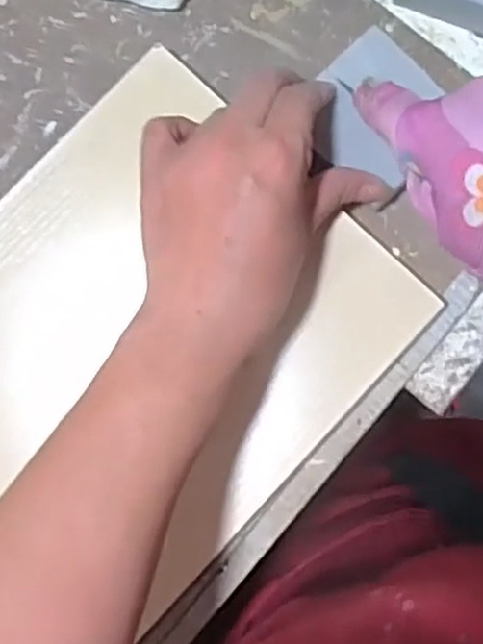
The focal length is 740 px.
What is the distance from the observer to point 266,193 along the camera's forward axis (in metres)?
0.297

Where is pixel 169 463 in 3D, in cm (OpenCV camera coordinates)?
(-2.5, 5.1, 27.8)

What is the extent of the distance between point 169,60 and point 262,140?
11.0cm

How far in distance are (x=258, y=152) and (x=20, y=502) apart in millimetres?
157

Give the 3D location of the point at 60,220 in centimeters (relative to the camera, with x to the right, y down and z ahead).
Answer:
(-9.0, -5.2, 37.5)

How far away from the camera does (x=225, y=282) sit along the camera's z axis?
298mm

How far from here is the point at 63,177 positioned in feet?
1.235

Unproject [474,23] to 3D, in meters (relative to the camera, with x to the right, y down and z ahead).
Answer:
(0.126, -0.162, 0.378)

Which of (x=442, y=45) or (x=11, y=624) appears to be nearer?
(x=11, y=624)

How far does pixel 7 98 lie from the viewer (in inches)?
15.62

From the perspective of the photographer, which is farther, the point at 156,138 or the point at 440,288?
the point at 440,288

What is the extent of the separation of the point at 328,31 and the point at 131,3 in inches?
4.18

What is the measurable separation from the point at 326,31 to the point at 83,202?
0.516 feet

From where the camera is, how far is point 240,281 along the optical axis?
0.299m

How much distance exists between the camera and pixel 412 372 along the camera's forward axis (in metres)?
0.380

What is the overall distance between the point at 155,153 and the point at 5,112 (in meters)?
0.117

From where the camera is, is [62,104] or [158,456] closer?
[158,456]

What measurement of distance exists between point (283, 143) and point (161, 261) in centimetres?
7.3

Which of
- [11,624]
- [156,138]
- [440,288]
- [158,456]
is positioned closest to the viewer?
[11,624]

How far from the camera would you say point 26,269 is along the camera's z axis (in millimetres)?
372

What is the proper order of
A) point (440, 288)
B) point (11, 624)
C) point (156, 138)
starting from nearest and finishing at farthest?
point (11, 624) < point (156, 138) < point (440, 288)

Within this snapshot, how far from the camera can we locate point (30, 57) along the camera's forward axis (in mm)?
394

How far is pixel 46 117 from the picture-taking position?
0.394 metres
